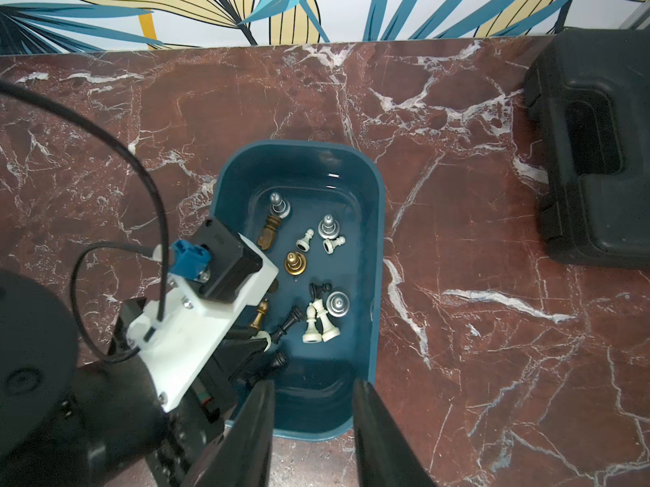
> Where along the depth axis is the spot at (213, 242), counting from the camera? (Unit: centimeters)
The spot at (213, 242) sits about 14 centimeters away.
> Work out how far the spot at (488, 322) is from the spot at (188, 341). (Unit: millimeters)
I'd say 290 millimeters.
